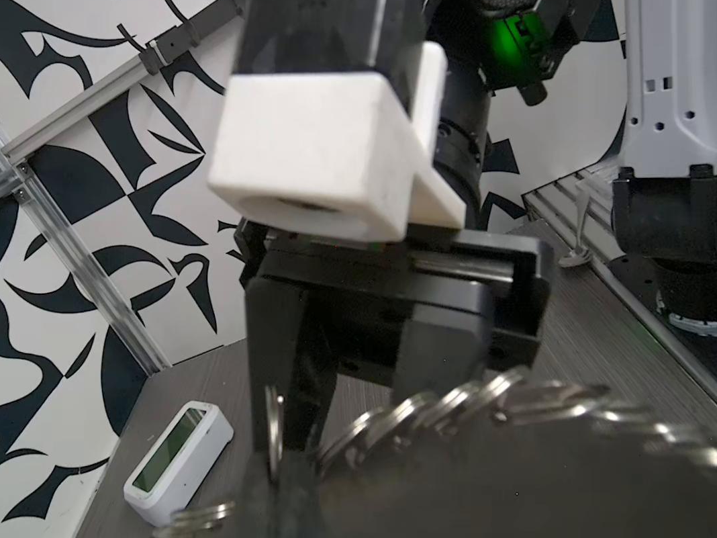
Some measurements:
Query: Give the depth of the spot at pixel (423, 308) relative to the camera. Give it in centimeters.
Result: Its depth is about 13.8 cm.
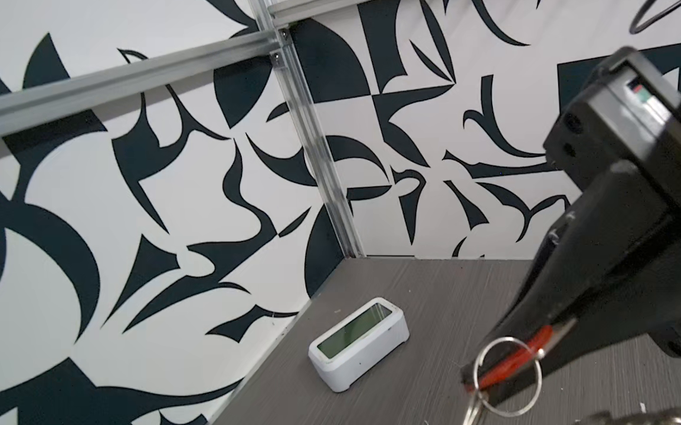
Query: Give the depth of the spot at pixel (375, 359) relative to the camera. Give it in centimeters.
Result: Its depth is about 56.1 cm.
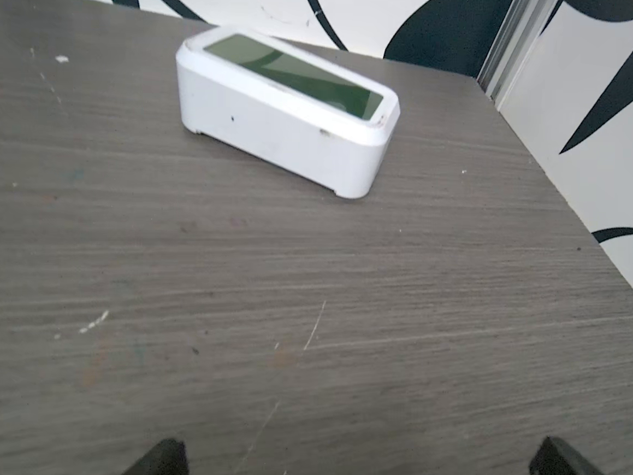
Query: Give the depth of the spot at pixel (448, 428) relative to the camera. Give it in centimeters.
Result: Its depth is about 15.6 cm.
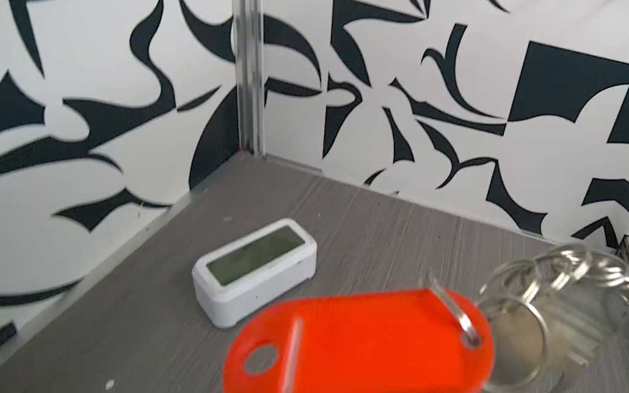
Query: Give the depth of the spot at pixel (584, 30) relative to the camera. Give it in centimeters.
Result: Its depth is about 50.5 cm.
